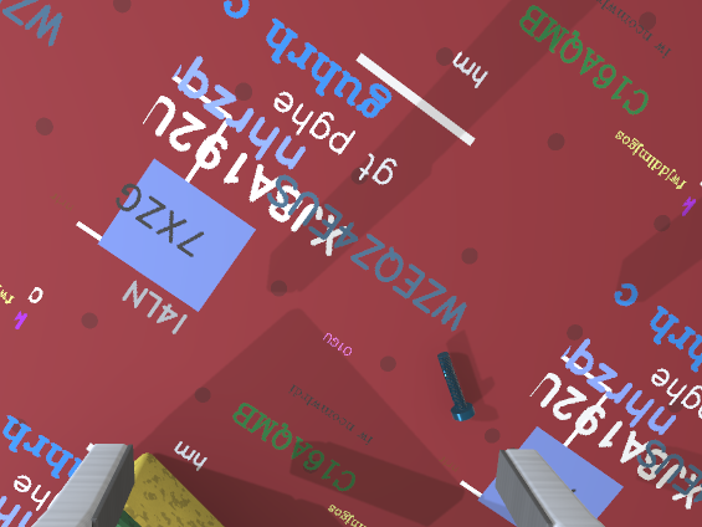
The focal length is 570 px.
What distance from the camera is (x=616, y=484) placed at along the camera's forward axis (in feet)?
0.700

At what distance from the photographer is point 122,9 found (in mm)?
171

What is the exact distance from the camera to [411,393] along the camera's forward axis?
20.0 cm

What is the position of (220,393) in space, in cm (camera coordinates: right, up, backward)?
(-4.5, -4.5, -19.3)

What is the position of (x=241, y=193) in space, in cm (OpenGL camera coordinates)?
(-3.6, 2.3, -18.4)

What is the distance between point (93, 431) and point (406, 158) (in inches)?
5.57

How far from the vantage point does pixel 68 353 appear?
18.6 centimetres

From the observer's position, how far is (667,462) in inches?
8.43

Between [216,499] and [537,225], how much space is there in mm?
145

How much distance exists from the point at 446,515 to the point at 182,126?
6.43 inches

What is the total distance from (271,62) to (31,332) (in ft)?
0.392

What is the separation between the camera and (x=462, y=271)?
19.6cm

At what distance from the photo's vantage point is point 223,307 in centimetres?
18.9

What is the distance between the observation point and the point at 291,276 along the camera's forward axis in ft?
0.622
